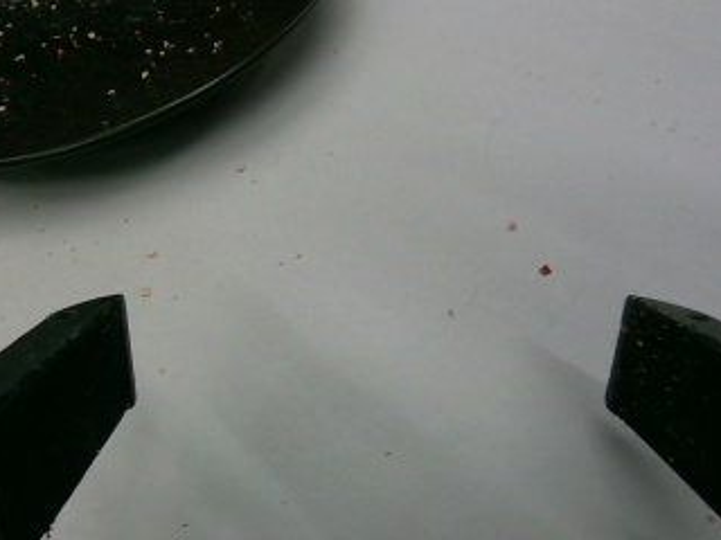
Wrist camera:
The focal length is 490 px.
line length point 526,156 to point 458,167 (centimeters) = 2.0
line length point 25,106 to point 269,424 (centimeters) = 15.1
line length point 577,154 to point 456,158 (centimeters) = 3.4
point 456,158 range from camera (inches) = 5.9
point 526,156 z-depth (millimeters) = 148
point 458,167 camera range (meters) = 0.148
